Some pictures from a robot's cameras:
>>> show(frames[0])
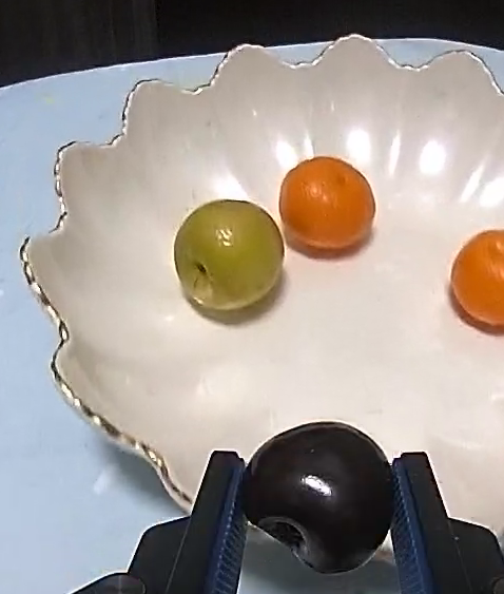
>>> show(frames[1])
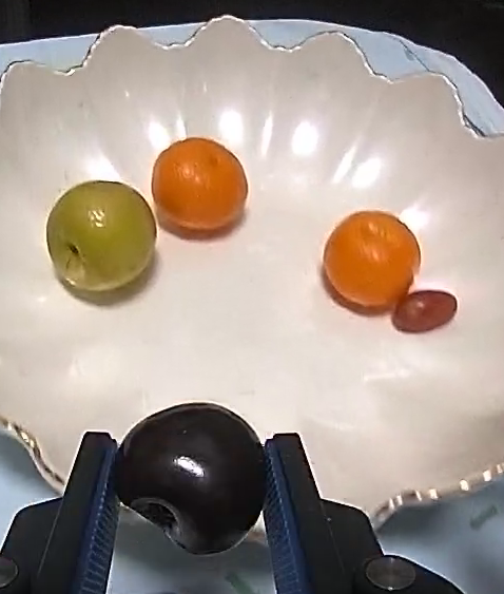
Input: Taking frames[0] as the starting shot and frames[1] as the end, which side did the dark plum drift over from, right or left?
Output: Right
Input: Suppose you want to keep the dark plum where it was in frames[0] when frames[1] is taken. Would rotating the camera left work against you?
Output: No
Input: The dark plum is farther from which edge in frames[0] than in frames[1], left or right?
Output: Left
